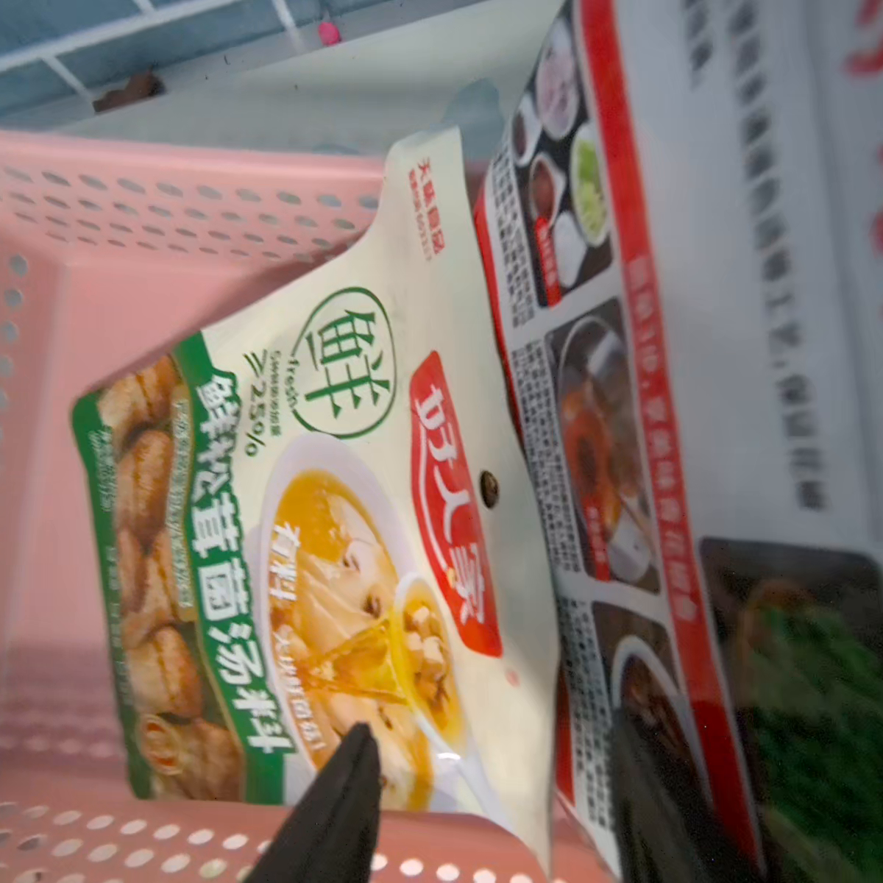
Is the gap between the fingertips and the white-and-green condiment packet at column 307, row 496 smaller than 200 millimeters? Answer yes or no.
yes
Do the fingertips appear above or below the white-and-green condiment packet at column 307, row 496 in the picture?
below
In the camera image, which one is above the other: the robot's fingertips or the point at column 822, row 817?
the robot's fingertips
